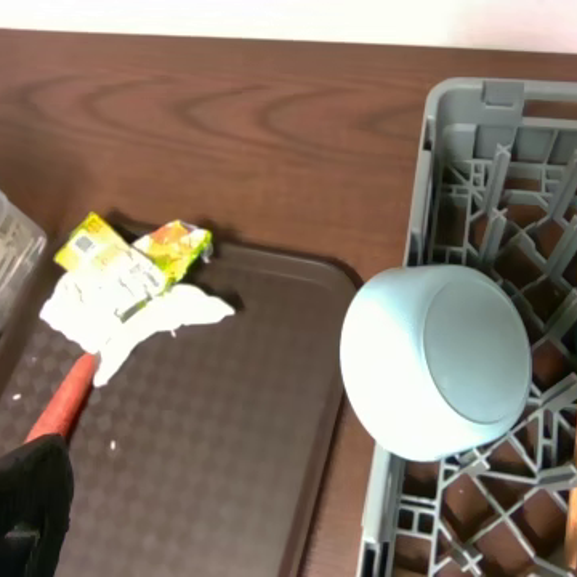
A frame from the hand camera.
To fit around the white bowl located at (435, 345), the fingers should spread 4 in.
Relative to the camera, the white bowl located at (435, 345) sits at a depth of 11 in.
